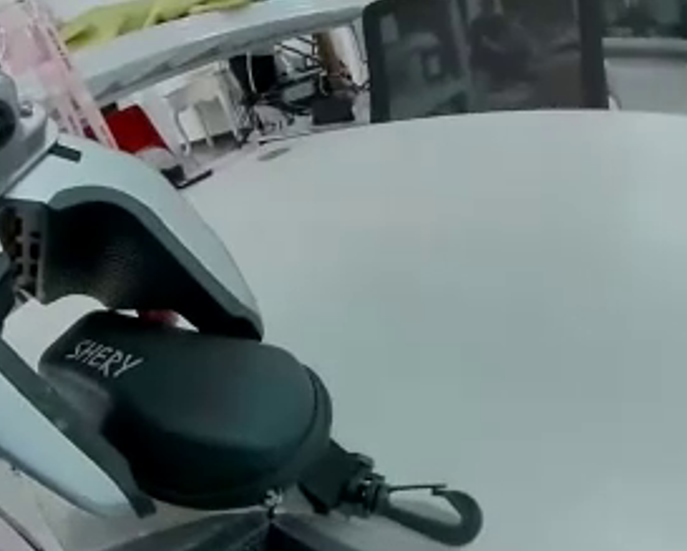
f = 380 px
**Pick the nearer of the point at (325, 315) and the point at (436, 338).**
point at (436, 338)

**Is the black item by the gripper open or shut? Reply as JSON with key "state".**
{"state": "shut"}

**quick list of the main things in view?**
gripper jaws, black case with clip, white table, dark screen-like panel, background clutter

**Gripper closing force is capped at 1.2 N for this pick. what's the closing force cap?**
1.2 N

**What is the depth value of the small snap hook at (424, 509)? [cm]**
12.1

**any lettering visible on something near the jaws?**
Yes, there is

